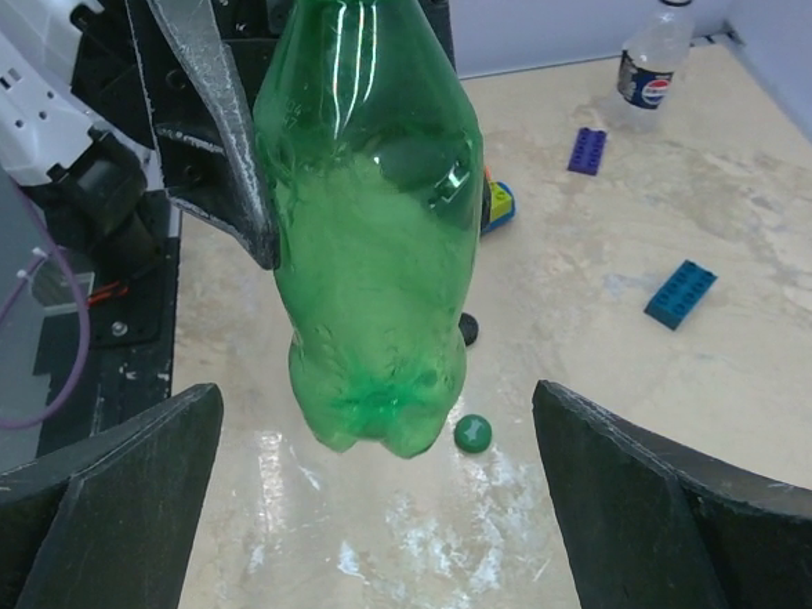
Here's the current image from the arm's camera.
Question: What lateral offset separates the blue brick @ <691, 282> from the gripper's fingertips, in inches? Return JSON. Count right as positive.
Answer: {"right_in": 11.0}

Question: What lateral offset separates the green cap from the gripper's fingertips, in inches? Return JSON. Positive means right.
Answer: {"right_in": 2.9}

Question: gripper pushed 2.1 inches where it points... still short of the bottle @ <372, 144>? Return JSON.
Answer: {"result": false}

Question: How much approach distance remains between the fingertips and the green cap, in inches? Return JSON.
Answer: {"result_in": 5.1}

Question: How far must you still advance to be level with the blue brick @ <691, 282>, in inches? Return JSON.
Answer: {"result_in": 10.3}

